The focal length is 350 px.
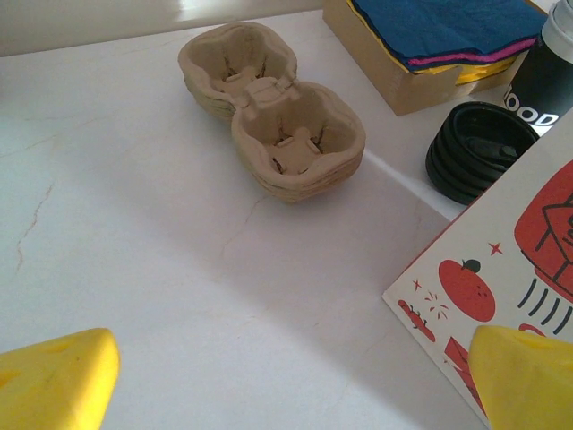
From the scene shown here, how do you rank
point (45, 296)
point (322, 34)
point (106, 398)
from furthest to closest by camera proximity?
1. point (322, 34)
2. point (45, 296)
3. point (106, 398)

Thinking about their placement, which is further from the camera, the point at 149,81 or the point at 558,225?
the point at 149,81

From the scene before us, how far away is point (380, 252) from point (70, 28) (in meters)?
0.50

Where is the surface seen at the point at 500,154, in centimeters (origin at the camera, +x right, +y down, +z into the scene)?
(19.7, -5.5, 32.3)

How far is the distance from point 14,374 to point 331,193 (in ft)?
1.00

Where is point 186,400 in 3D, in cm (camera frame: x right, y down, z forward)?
(-7.5, 14.0, 26.2)

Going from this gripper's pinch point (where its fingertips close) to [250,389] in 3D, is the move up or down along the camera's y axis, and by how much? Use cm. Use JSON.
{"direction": "down", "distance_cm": 9.8}

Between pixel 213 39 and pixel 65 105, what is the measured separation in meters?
0.20

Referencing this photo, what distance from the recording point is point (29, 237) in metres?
0.33

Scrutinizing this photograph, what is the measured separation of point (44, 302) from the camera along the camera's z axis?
0.30m

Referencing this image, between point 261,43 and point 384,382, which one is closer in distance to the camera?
point 384,382

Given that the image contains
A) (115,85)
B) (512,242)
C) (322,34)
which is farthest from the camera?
(322,34)

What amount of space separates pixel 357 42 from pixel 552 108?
0.738ft

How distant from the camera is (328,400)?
10.39 inches

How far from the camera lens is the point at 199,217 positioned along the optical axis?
0.34 metres

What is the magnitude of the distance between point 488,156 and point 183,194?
0.29 m

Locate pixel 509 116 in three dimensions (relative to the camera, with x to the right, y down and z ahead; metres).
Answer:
(0.210, -0.093, 0.329)

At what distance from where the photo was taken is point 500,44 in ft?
1.22

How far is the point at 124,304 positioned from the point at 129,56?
1.069ft

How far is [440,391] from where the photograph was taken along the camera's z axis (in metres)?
0.27

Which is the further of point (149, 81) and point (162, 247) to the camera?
point (149, 81)

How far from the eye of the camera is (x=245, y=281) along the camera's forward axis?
0.31 meters

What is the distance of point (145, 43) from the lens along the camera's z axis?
46.3cm

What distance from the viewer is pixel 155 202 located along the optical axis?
1.136 feet

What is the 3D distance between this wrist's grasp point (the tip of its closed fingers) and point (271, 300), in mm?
211

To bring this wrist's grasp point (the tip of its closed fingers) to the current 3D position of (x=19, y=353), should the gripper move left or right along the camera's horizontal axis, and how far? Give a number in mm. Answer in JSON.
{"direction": "left", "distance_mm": 61}

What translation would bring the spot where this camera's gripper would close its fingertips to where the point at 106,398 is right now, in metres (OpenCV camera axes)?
(-0.048, 0.013, -0.004)
